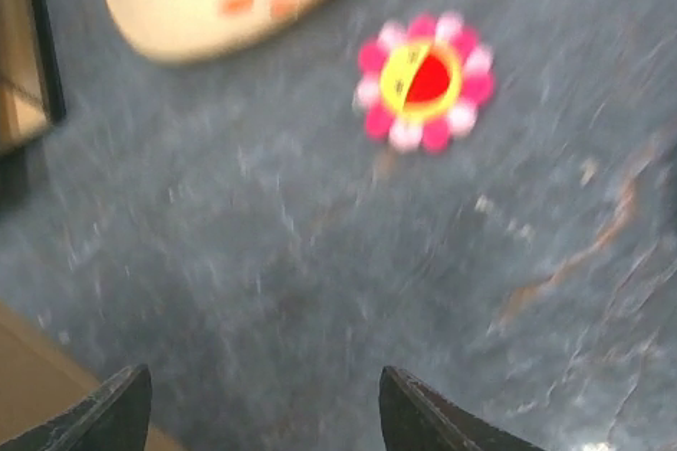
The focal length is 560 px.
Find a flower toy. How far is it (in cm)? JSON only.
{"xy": [426, 84], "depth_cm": 27.5}
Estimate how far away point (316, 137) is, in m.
0.316
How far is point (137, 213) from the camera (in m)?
0.360
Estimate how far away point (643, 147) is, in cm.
24.8
